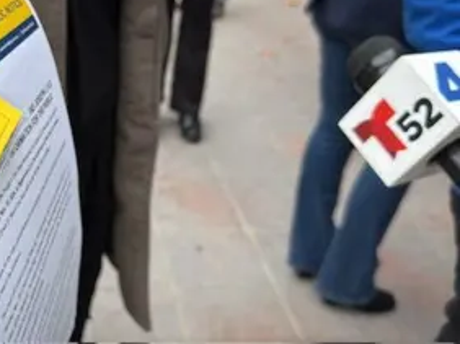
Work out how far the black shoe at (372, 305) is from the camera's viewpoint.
It's about 4.59 meters away.
